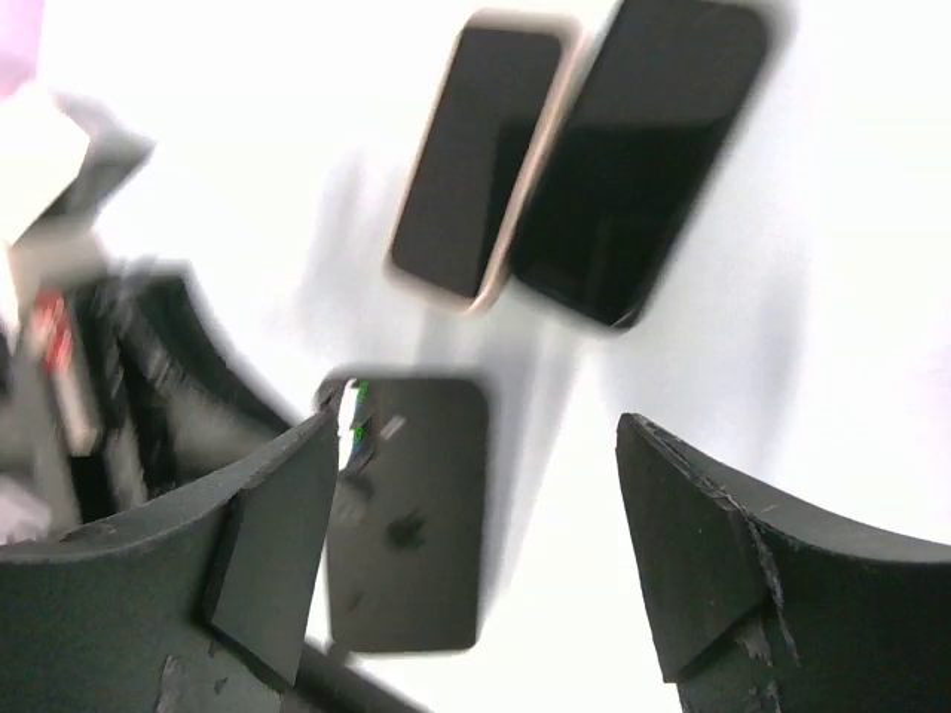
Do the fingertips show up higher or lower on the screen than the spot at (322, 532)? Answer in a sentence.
The fingertips are higher in the frame.

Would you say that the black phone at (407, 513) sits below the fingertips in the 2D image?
Yes.

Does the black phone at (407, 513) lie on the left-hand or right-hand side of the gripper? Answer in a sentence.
Compared with the jaws, the black phone at (407, 513) is off to the left.

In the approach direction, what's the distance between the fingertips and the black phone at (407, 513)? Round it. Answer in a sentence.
Along the tool axis, the black phone at (407, 513) sits beyond the tool tip by 0.02 m.

